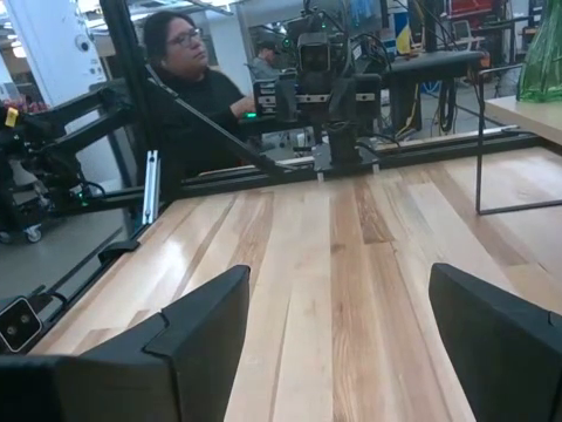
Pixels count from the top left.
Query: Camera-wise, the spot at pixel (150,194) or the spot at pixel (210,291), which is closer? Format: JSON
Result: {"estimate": "spot at pixel (210,291)"}
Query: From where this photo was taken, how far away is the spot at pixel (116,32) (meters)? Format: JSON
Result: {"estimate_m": 0.681}
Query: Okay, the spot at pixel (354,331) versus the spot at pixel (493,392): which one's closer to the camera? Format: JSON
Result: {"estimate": "spot at pixel (493,392)"}
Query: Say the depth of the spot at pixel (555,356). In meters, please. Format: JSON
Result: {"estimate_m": 0.058}
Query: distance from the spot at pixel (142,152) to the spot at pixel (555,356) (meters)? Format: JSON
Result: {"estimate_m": 0.796}
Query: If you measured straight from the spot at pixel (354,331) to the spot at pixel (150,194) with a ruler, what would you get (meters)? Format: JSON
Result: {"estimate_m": 0.519}
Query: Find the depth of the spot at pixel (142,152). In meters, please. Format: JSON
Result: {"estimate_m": 0.773}
